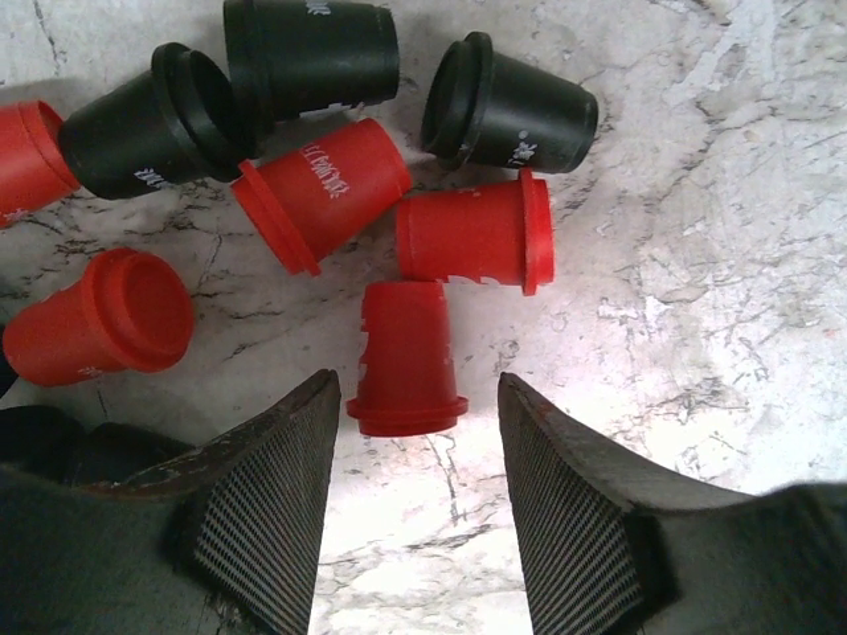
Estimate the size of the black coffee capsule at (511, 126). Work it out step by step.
Real span ~ 4.7 cm
Opposite edges: (433, 82), (579, 164)
Span in pixels = sqrt((579 - 433)**2 + (164 - 82)**2) = 167 px
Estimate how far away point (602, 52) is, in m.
0.161
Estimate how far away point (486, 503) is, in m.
0.184
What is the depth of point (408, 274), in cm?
14.8
